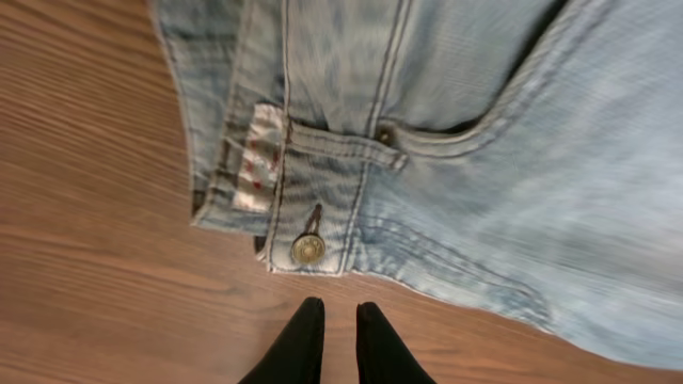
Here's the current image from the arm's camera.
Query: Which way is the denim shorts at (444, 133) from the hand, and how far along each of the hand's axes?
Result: Right by 2.1 inches / up by 0.8 inches / forward by 4.0 inches
